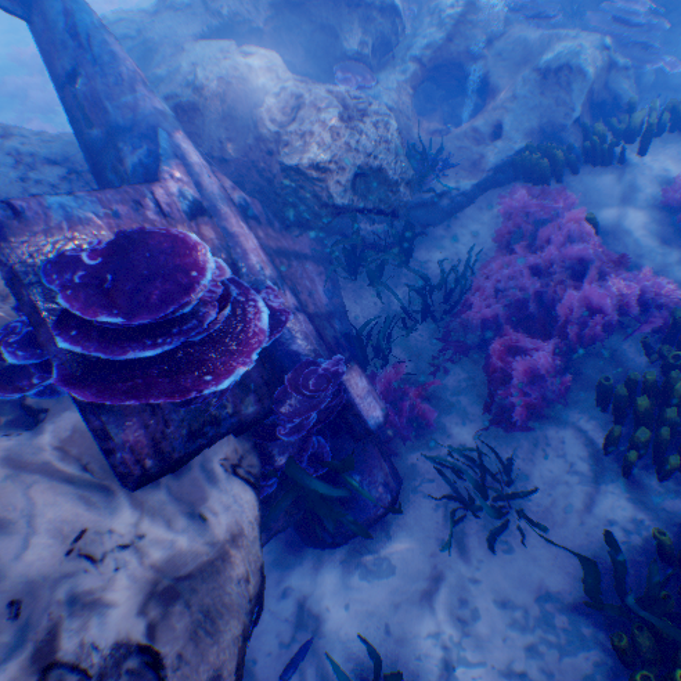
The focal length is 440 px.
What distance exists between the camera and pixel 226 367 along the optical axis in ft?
12.5

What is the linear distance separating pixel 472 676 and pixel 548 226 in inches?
227

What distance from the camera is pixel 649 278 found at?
5722mm

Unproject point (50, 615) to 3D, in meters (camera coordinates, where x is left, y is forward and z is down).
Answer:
(1.64, 2.70, 1.57)

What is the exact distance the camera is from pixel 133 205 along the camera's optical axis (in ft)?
15.4

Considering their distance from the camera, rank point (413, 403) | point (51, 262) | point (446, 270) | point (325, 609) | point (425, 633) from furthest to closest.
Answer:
1. point (446, 270)
2. point (413, 403)
3. point (325, 609)
4. point (425, 633)
5. point (51, 262)

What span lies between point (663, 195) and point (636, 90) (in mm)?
5074

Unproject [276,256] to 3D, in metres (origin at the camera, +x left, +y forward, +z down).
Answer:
(0.86, 6.22, -1.16)

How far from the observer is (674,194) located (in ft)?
21.4

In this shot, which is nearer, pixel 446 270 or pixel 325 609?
pixel 325 609

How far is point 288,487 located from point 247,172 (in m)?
4.68

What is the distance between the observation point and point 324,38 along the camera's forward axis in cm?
844

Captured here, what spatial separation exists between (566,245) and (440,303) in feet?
7.02

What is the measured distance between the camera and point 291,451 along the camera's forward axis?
16.0 ft

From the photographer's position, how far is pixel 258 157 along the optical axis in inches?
257

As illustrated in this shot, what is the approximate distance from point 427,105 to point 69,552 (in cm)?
1063

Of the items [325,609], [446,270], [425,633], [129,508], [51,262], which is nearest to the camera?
[129,508]

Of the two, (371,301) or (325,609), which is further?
(371,301)

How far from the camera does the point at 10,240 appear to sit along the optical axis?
12.1ft

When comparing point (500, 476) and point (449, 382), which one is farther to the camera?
point (449, 382)

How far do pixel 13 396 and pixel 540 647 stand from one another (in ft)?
16.8

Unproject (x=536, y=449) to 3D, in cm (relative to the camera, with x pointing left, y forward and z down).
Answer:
(-238, 517, 131)

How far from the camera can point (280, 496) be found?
4626 millimetres
